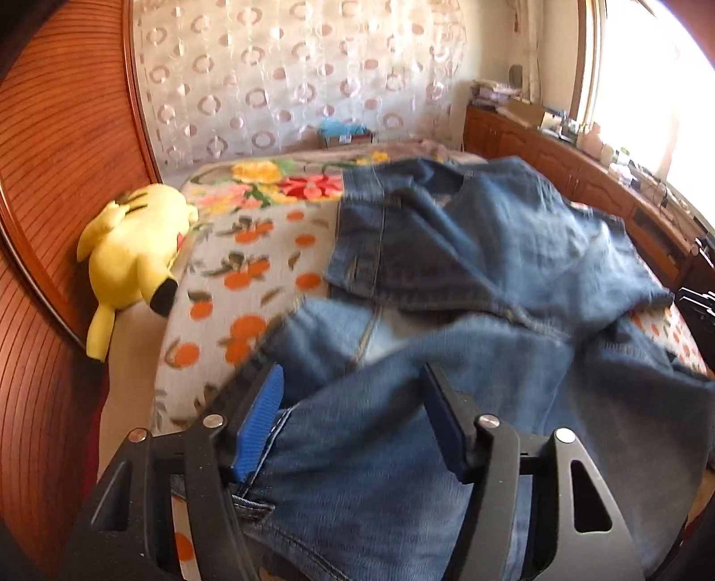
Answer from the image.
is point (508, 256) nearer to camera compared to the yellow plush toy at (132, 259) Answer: yes
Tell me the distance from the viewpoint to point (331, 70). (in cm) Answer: ~132.9 cm
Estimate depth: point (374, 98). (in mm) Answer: ~1526 mm
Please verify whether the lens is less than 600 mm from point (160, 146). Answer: no
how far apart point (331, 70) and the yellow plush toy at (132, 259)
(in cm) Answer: ~172.1 cm
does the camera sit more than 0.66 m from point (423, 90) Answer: yes
